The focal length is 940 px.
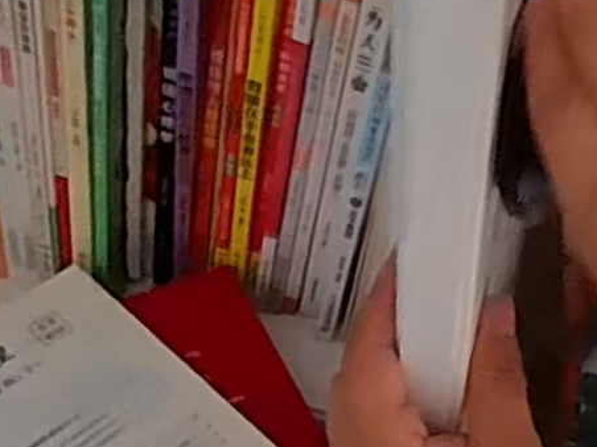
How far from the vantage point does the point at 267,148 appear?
17.78 inches

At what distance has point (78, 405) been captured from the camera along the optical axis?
0.43 metres

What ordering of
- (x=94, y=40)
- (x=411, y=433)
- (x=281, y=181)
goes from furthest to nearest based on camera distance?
(x=281, y=181)
(x=94, y=40)
(x=411, y=433)

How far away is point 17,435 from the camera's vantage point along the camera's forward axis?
0.42m

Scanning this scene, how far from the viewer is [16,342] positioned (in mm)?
457

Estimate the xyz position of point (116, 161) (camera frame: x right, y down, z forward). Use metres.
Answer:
(-0.087, -0.029, 0.474)

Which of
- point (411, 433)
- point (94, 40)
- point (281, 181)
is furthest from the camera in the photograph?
point (281, 181)

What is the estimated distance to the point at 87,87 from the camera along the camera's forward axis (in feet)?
1.40

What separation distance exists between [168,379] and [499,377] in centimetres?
18.8

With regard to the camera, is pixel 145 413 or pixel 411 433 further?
pixel 145 413

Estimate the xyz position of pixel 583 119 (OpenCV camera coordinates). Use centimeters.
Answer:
(6.5, -2.4, 21.4)

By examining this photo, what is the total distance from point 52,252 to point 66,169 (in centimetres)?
6.2

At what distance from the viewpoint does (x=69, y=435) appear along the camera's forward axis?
1.373 feet

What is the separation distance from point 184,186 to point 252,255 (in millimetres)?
49

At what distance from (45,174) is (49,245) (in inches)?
1.93

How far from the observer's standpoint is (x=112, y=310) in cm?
46.6

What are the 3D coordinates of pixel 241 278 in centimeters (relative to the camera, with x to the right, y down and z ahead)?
(-3.0, 3.0, 50.1)

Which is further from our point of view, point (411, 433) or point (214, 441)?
point (214, 441)

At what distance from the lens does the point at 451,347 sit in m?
0.29

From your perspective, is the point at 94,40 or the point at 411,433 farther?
the point at 94,40

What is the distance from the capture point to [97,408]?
0.43 meters

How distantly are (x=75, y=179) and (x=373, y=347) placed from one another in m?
0.22

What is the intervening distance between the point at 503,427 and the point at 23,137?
0.938 feet
